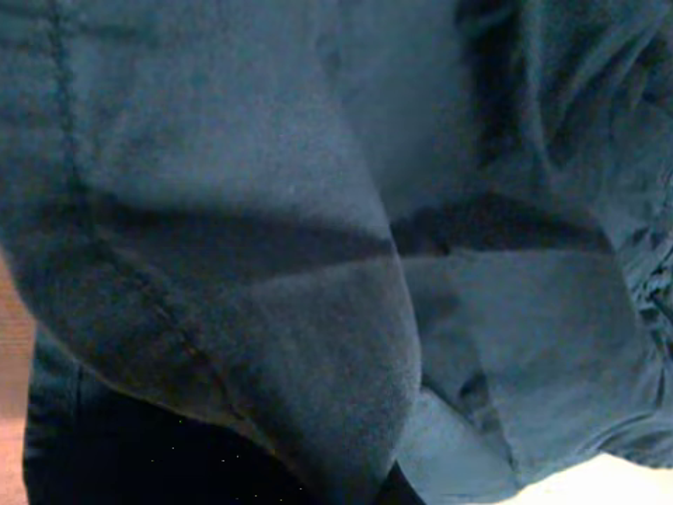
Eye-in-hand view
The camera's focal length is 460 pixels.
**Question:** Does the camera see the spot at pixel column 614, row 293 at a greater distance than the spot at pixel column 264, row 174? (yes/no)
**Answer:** yes

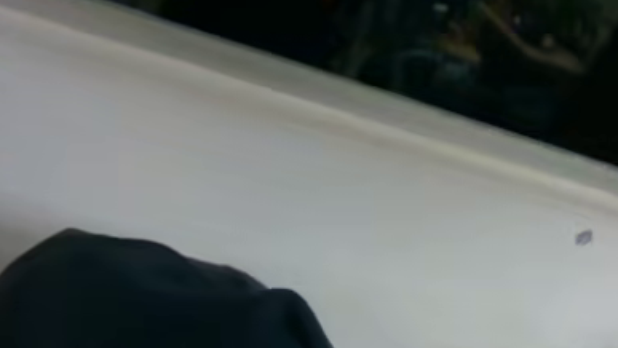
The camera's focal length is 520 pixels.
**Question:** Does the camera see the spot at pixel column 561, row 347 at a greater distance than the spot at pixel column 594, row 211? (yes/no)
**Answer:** yes

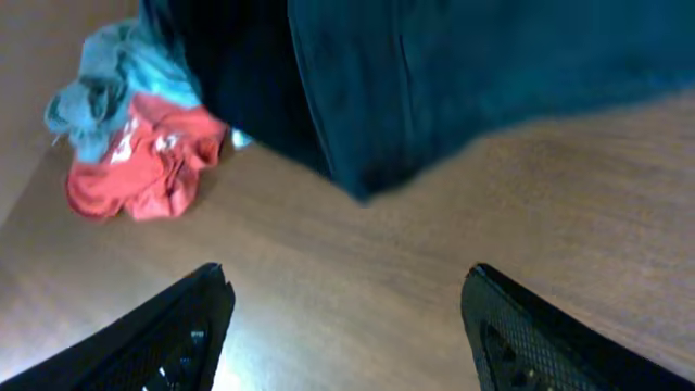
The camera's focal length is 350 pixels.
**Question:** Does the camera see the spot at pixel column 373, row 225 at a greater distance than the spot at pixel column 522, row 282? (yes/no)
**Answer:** yes

